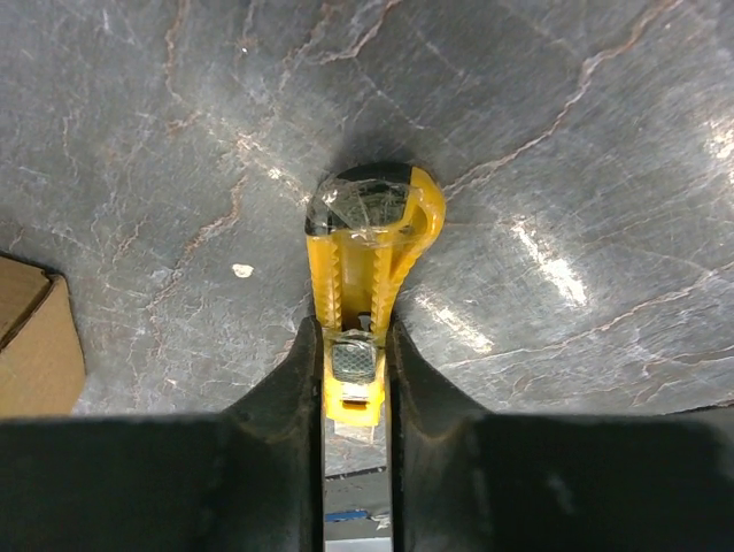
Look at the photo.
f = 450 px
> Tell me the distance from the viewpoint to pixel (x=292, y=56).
Depth: 8.8 centimetres.
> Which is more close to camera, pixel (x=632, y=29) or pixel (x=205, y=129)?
Closer: pixel (x=632, y=29)
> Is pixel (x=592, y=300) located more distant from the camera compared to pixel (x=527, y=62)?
yes
